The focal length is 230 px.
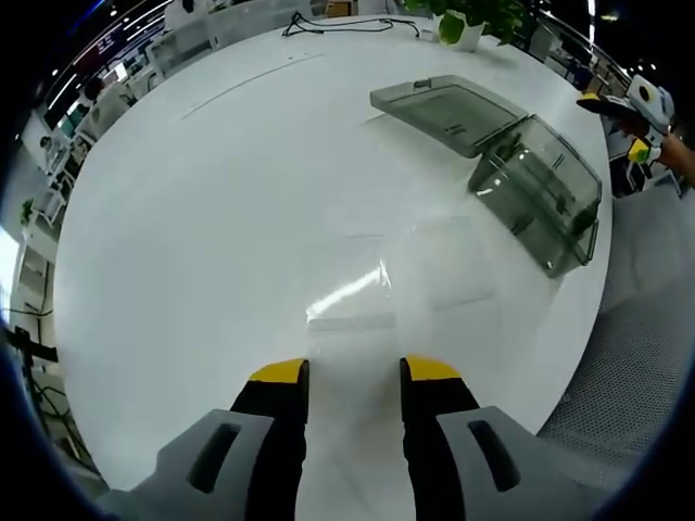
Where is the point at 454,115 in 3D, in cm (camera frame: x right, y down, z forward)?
(9.9, -13.9, 17.3)

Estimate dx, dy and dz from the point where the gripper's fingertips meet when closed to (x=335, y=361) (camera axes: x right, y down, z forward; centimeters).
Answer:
(-1.3, 0.0, 0.6)

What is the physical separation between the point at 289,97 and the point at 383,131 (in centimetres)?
14.2

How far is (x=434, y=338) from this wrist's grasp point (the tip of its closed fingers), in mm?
48

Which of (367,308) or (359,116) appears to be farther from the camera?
(359,116)

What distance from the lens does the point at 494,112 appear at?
0.186 m

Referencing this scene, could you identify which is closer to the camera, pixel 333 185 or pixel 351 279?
pixel 351 279

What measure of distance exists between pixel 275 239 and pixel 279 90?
9.44 inches

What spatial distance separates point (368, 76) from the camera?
0.251 meters

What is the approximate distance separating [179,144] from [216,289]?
0.228 meters

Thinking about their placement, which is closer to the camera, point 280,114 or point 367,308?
point 367,308

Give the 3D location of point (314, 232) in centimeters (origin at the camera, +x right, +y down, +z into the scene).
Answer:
(-2.6, -1.8, 15.3)

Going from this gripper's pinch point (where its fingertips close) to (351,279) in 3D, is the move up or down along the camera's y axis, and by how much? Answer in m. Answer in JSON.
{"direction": "up", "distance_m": 0.046}

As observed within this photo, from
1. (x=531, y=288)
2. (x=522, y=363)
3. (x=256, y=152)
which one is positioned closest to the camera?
(x=522, y=363)

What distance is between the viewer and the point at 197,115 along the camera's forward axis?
236 mm

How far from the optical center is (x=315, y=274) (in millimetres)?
142

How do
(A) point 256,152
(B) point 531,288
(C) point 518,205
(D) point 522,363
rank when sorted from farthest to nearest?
1. (A) point 256,152
2. (C) point 518,205
3. (B) point 531,288
4. (D) point 522,363

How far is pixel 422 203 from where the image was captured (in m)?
0.162

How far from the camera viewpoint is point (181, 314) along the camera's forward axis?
0.130 meters

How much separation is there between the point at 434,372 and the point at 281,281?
10.3 cm

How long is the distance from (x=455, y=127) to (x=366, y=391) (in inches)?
8.39

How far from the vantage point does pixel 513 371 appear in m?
0.113

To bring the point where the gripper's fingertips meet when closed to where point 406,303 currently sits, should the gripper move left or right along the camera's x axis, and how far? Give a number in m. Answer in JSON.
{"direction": "right", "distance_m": 0.029}

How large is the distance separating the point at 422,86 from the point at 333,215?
19.2 centimetres

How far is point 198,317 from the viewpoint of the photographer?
129mm

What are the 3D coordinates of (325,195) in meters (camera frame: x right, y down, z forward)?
(-0.020, -0.047, 0.164)

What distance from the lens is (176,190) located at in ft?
0.575
